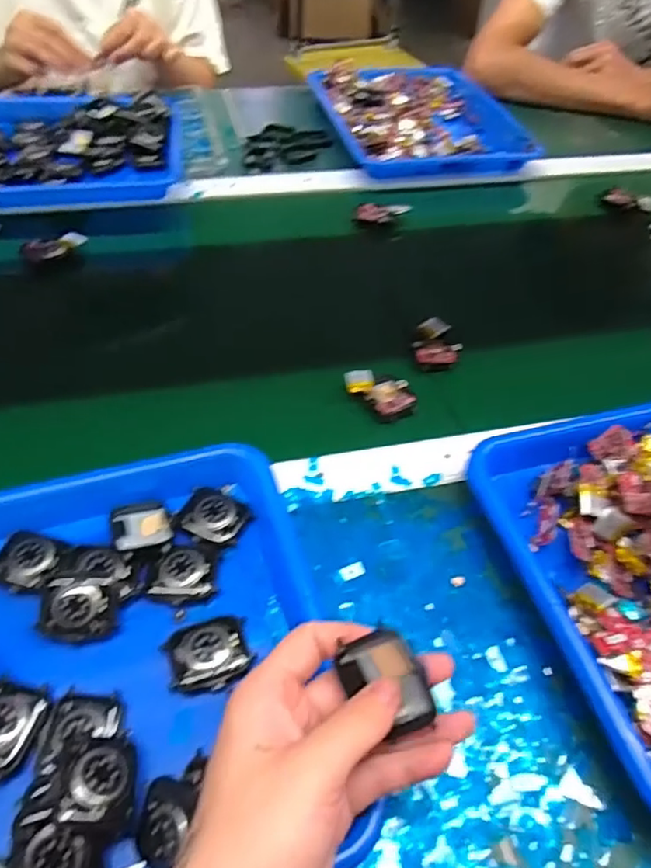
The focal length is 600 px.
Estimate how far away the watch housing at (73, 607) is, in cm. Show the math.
Edge pixels: (39, 611), (118, 611)
Actual span ≈ 4.5 cm
Span in pixels = 118 - 39 = 79 px
Distance = focal length · actual span / span in pixels = 600 · 4.5 / 79 = 34.2 cm
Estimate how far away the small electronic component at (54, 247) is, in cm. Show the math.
Edge pixels: (21, 255), (88, 239)
Actual span ≈ 6.8 cm
Span in pixels = √((88 - 21)² + (255 - 239)²) = 69 px
Distance = focal length · actual span / span in pixels = 600 · 6.8 / 69 = 59.1 cm
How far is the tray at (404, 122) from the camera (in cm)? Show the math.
Edge pixels: (307, 77), (539, 155)
Actual span ≈ 34.6 cm
Span in pixels = √((539 - 307)² + (155 - 77)²) = 245 px
Distance = focal length · actual span / span in pixels = 600 · 34.6 / 245 = 84.7 cm
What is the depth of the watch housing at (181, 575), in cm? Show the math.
Edge pixels: (145, 591), (216, 591)
Actual span ≈ 4.3 cm
Span in pixels = 216 - 145 = 71 px
Distance = focal length · actual span / span in pixels = 600 · 4.3 / 71 = 36.3 cm
